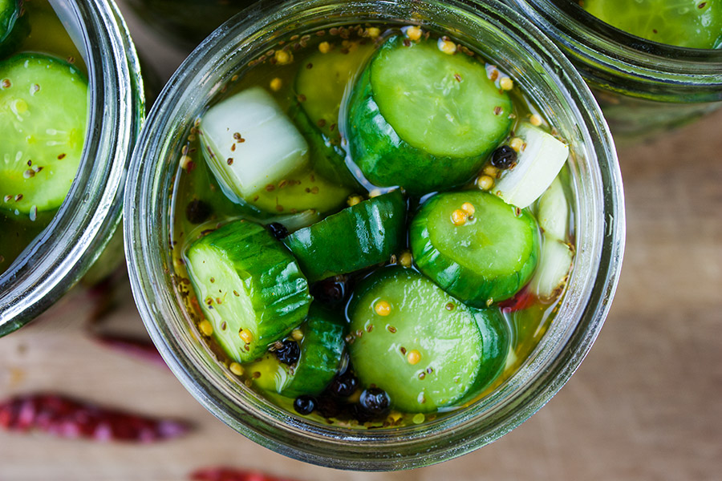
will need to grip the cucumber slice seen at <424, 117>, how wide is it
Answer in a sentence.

The width of the cucumber slice seen at <424, 117> is 2.7 centimetres.

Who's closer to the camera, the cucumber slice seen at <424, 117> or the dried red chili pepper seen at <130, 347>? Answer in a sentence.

In this photo, of the cucumber slice seen at <424, 117> and the dried red chili pepper seen at <130, 347>, the one closer to the camera is the cucumber slice.

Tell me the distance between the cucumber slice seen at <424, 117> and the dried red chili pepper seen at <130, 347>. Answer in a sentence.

The real-world distance between the cucumber slice seen at <424, 117> and the dried red chili pepper seen at <130, 347> is approximately 10.6 centimetres.

